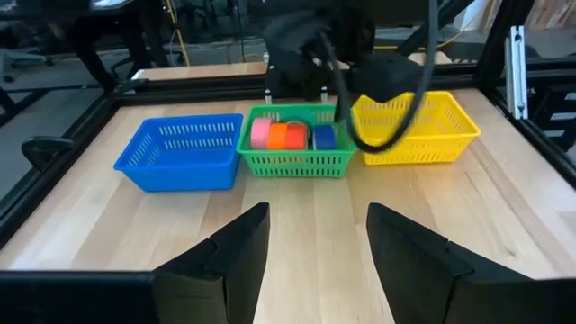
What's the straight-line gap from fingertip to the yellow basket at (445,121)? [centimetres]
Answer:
41.1 cm
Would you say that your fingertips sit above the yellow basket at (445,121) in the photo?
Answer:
no
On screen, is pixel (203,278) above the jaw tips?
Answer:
no
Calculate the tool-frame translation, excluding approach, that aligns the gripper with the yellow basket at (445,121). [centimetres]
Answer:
right: 22.4 cm; down: 3.4 cm
